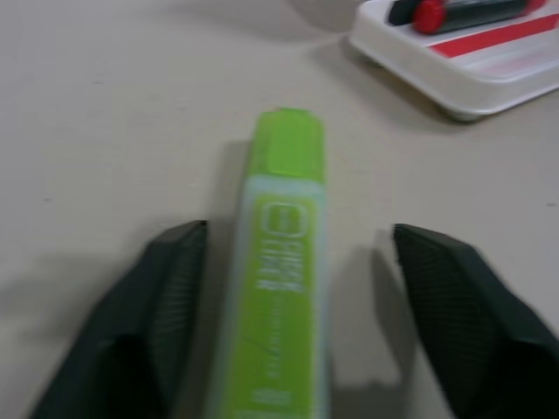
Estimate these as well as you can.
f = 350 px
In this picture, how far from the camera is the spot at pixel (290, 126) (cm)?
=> about 11.2 cm
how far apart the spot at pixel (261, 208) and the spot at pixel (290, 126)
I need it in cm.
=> about 3.6 cm
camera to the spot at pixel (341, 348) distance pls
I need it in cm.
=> about 8.9 cm
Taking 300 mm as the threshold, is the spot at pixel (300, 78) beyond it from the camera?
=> no
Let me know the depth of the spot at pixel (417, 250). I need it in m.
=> about 0.087 m
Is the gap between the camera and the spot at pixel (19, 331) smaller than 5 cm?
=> no
